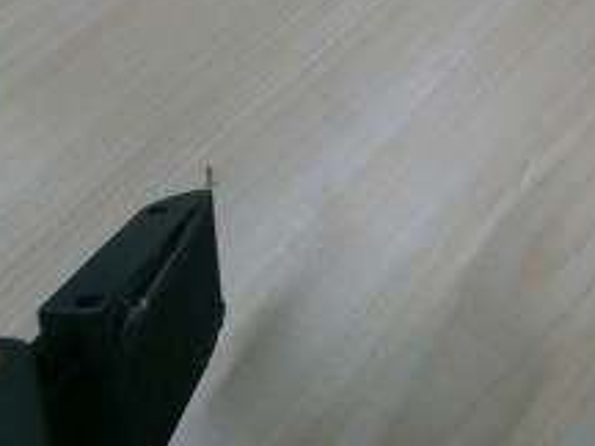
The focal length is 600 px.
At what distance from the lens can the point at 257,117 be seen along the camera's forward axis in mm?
143

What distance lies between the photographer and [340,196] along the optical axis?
0.13 meters

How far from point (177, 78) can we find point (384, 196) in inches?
2.35

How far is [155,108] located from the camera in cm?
14.7

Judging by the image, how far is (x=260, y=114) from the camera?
5.65 inches

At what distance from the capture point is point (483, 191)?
0.425 feet

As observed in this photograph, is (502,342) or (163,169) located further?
(163,169)

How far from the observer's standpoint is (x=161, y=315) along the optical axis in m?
0.08

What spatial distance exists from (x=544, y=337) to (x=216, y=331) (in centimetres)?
6.4

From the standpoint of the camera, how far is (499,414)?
4.38 inches

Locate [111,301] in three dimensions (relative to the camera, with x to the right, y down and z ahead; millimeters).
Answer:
(-20, 8, 69)

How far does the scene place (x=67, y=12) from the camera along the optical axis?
0.16 meters

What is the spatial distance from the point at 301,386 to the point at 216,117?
6.6 cm

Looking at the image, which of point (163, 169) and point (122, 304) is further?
point (163, 169)

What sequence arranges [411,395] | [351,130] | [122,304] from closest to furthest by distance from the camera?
[122,304] → [411,395] → [351,130]

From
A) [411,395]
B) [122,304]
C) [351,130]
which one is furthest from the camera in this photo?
[351,130]

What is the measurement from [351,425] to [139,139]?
0.08 meters

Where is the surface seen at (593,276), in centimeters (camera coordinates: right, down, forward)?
(6.2, 1.1, 11.9)

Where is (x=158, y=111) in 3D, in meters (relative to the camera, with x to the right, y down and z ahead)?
(-0.033, -0.027, 0.147)

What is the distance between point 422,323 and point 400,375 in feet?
0.04

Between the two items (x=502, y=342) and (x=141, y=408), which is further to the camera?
(x=502, y=342)

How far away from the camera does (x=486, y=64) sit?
14.3 cm
